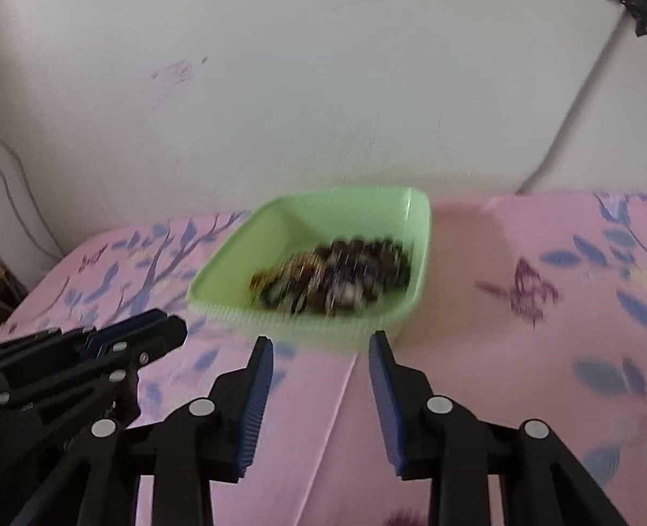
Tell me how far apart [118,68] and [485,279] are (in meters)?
0.483

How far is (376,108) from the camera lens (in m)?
0.297

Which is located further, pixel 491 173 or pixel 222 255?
pixel 491 173

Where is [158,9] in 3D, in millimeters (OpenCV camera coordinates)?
(-185, -287, 257)

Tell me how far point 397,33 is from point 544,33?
0.464ft

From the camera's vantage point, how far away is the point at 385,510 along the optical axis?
0.137m

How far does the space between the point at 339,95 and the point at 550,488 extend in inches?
13.05

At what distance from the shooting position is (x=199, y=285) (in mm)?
248

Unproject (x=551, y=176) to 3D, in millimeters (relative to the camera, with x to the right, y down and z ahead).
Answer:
(241, -91, 281)

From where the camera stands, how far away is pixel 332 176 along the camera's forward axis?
0.361 metres

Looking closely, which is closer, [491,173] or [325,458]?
[325,458]

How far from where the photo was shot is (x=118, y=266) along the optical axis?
424 millimetres

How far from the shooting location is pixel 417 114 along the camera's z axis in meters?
0.289

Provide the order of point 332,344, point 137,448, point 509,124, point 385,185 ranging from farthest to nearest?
point 385,185, point 509,124, point 332,344, point 137,448

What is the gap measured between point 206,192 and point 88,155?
0.239 metres

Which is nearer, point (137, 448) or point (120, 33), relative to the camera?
point (137, 448)

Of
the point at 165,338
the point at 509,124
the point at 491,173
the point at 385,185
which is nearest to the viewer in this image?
the point at 165,338

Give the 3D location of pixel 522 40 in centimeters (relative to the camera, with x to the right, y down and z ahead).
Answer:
(18.0, -20.0, 20.7)

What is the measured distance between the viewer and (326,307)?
0.817ft

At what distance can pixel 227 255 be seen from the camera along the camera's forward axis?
0.930ft

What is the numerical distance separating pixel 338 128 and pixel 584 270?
0.276m

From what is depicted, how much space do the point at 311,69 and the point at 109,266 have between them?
0.401 m

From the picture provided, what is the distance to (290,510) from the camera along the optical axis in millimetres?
147
